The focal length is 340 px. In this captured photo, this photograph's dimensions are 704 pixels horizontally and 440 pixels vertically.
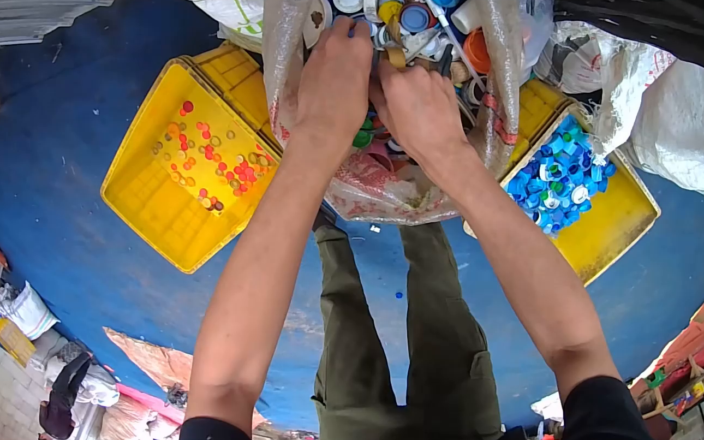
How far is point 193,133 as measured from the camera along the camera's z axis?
40.88 inches

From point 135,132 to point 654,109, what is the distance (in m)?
1.259

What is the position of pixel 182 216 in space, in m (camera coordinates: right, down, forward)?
(-0.631, 0.000, 1.138)

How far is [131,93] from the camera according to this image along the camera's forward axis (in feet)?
3.254

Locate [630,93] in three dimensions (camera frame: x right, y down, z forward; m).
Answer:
(0.463, -0.193, 0.380)

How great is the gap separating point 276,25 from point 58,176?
1802 millimetres

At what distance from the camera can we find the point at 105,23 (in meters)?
0.800

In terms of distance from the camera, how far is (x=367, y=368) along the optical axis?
0.643 meters

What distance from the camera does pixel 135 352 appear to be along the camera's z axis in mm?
2514

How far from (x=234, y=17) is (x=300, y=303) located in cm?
141.3

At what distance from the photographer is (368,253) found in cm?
135.6

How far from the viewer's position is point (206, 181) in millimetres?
1164

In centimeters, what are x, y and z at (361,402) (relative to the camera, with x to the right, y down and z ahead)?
(1.6, 34.6, 56.3)

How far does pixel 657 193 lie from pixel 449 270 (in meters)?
1.162

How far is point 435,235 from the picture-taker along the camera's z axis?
746 mm

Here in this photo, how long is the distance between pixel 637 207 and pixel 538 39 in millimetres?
814

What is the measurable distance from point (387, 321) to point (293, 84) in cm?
139.3

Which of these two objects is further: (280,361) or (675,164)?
(280,361)

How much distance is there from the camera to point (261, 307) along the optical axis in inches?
10.61
